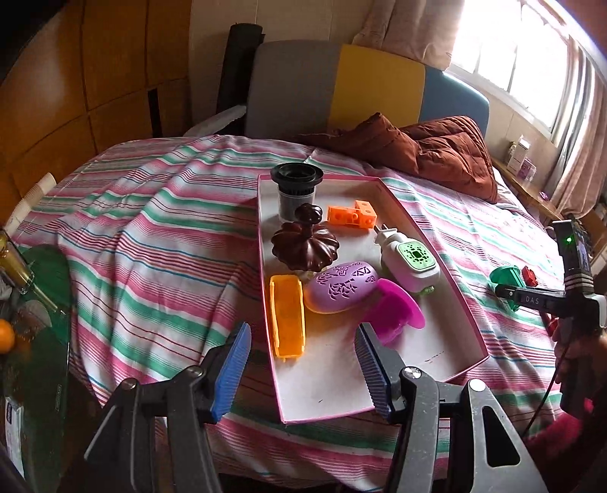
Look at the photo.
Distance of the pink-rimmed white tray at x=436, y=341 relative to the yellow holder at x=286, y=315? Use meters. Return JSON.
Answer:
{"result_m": 0.146}
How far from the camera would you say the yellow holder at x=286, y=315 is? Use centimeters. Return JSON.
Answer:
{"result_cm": 18.0}
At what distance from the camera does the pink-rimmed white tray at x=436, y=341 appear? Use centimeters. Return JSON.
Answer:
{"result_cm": 18.9}
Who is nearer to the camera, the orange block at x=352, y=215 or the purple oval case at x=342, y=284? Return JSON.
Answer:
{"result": "purple oval case"}
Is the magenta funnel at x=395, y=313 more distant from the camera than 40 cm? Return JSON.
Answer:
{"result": false}
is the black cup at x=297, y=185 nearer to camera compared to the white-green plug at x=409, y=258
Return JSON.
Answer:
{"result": false}
